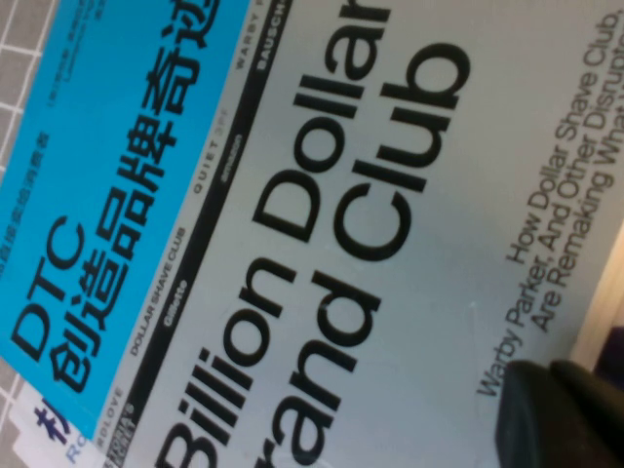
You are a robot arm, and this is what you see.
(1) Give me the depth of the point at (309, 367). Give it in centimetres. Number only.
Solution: 17.2
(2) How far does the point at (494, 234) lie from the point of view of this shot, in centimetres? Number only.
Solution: 14.8
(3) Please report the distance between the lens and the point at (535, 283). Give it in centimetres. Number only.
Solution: 14.2
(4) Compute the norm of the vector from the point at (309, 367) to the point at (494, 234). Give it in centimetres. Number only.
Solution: 6.4
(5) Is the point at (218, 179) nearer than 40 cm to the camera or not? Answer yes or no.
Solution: yes
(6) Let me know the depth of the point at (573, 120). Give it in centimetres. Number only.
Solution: 14.3
